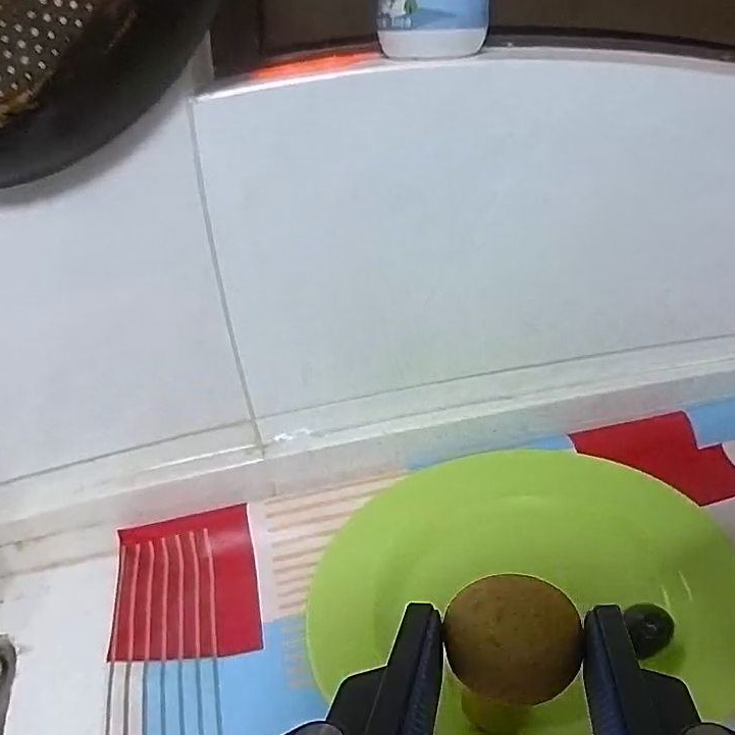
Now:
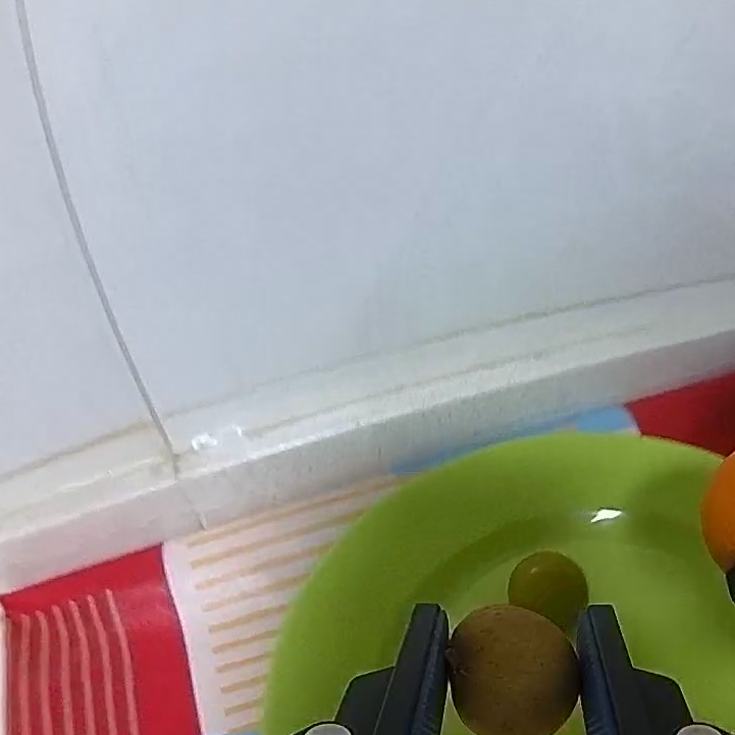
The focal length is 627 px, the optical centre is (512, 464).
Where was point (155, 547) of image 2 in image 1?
[241, 505]
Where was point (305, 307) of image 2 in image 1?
[357, 354]
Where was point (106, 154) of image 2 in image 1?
[244, 247]
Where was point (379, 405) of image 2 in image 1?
[401, 422]
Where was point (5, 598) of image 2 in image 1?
[123, 532]
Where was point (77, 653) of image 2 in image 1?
[176, 570]
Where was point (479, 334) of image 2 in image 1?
[469, 380]
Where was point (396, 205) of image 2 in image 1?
[416, 293]
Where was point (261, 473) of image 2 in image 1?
[319, 460]
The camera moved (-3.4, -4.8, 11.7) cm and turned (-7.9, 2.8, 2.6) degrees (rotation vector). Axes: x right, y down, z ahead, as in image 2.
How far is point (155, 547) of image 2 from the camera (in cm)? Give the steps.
In image 1: (241, 505)
Lens distortion: too large to triangulate
Estimated depth ≈ 22.1 cm
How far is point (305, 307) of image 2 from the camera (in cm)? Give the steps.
In image 1: (357, 354)
Lens distortion: too large to triangulate
Estimated depth ≈ 20.5 cm
